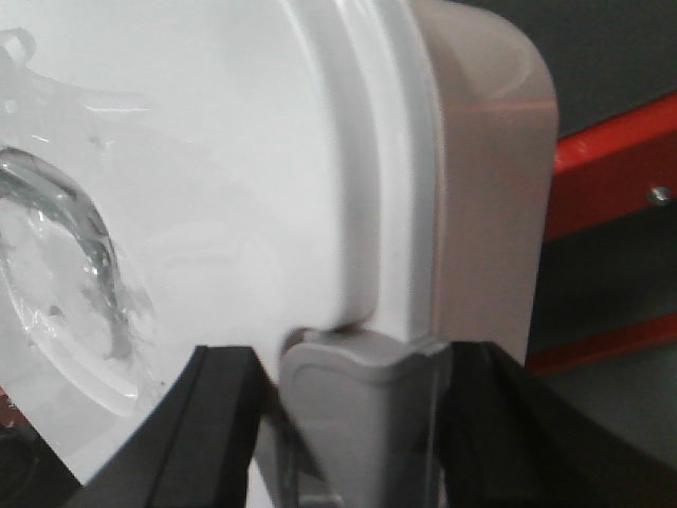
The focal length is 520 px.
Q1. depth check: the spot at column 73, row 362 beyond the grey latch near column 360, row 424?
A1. yep

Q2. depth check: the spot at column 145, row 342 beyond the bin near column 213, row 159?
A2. yep

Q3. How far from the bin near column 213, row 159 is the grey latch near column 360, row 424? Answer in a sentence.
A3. Measured point to point, the grey latch near column 360, row 424 and the bin near column 213, row 159 are 0.060 m apart.

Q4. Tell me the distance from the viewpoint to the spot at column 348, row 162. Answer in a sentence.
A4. The spot at column 348, row 162 is at a depth of 0.090 m.

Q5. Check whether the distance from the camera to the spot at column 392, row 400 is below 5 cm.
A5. nope

